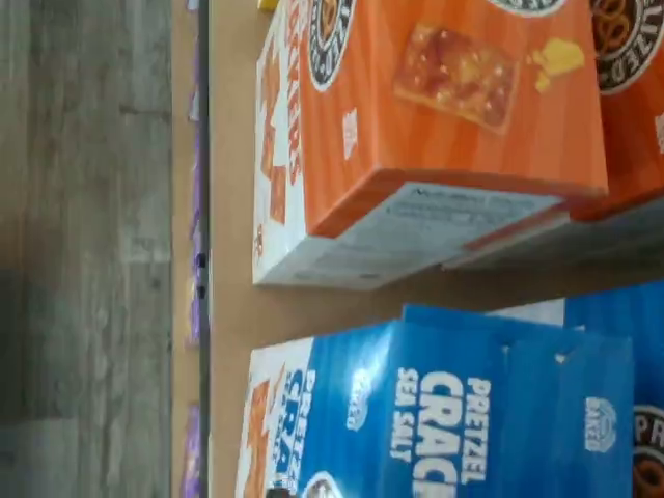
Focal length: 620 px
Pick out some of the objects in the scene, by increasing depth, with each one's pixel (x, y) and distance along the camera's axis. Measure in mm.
- blue cracker box: [462, 408]; 150 mm
- orange cracker box: [394, 137]; 163 mm
- blue cracker box: [636, 312]; 221 mm
- orange cracker box: [625, 224]; 280 mm
- purple snack package: [194, 411]; 845 mm

